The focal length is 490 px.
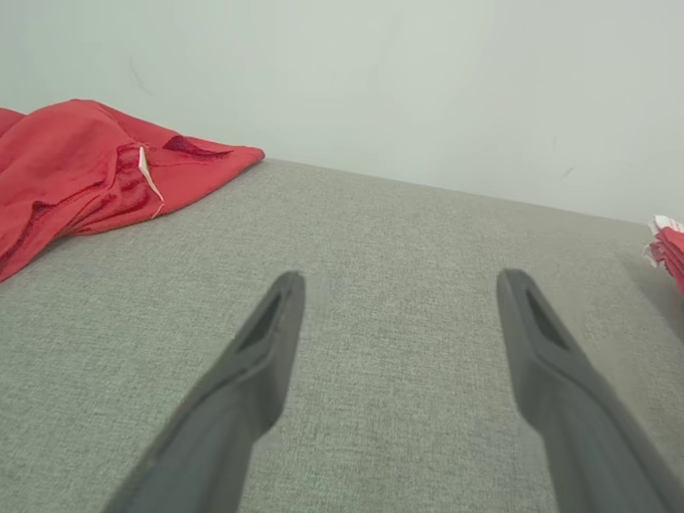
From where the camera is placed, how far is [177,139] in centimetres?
43.1

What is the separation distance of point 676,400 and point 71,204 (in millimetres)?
389

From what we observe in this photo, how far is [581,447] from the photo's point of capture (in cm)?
6.6

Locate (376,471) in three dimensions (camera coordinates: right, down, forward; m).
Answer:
(0.015, 0.094, 0.204)

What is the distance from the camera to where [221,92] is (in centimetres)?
64.4

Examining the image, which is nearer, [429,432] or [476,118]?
[429,432]

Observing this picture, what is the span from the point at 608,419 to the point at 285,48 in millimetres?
621

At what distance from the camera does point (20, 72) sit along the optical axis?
66.4 cm

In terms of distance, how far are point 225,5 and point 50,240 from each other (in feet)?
1.353

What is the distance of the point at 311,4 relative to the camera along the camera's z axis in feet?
1.913

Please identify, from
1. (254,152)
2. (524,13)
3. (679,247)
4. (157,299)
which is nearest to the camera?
(157,299)

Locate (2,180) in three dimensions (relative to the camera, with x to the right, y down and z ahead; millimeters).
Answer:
(-215, -48, 320)

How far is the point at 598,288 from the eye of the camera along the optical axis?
0.327m

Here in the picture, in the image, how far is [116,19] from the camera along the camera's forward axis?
2.032ft

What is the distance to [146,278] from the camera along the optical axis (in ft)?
0.969

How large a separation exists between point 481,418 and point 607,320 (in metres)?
0.133

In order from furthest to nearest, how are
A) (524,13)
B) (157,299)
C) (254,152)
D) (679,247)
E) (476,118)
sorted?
(476,118) → (524,13) → (254,152) → (679,247) → (157,299)

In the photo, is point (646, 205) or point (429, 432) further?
point (646, 205)

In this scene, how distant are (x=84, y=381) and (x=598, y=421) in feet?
0.760

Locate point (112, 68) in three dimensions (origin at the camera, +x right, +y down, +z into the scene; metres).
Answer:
(-0.294, -0.243, 0.646)

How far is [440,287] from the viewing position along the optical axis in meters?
0.309

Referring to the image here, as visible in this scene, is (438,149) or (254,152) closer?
(254,152)

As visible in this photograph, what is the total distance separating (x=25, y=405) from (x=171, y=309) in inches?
3.15
